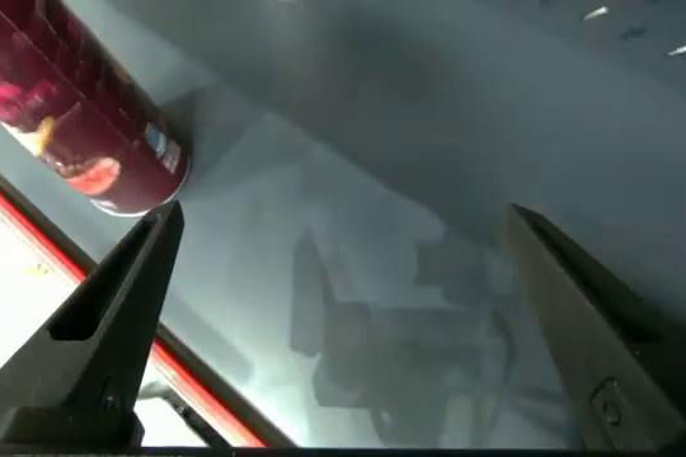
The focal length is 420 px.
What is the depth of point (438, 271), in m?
0.228
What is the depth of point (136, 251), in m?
0.101
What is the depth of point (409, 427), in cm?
20.3
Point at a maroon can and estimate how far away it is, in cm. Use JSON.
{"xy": [8, 52], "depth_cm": 14.0}
